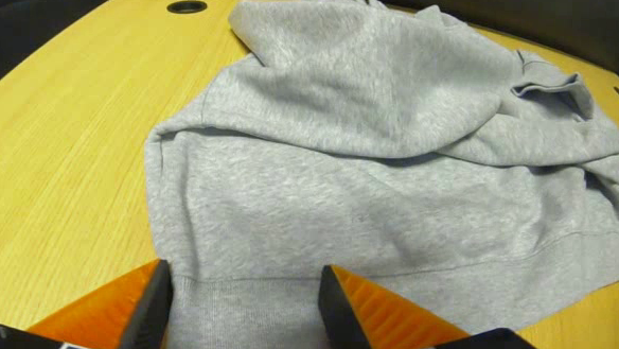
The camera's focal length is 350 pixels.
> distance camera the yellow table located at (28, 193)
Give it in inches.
5.8 in.
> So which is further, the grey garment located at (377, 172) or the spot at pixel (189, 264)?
The grey garment located at (377, 172).
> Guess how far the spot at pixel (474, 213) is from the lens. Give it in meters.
0.178 m.
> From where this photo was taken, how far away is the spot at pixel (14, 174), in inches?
6.0 in.
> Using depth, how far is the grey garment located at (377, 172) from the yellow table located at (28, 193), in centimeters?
20.5 cm.
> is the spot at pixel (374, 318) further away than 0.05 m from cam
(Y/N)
Y.
